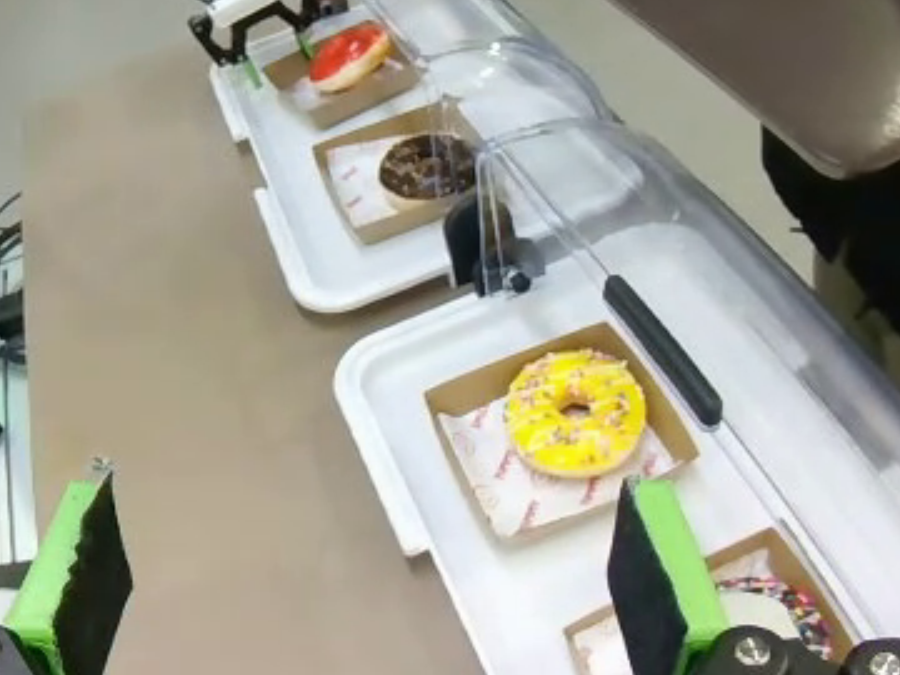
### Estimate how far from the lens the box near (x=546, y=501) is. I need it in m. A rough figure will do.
Roughly 0.56 metres from the viewpoint.

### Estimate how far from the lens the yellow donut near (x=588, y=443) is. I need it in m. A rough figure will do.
Roughly 0.56 metres from the viewpoint.

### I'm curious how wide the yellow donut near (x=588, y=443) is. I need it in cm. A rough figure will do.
Around 9 centimetres across.

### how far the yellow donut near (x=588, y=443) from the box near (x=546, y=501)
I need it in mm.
Straight line: 46 millimetres.

